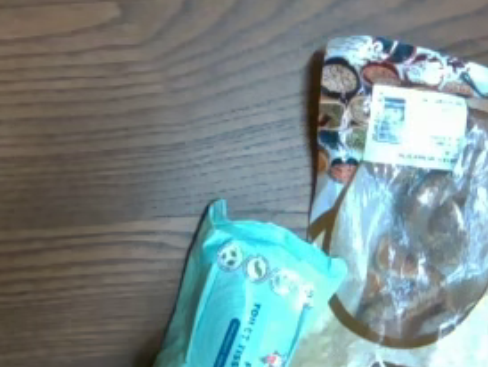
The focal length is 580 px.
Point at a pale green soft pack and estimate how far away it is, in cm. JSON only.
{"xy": [262, 280], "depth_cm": 29.2}
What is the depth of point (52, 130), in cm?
31.9
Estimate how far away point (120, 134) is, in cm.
32.0
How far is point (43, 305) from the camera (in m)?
0.314
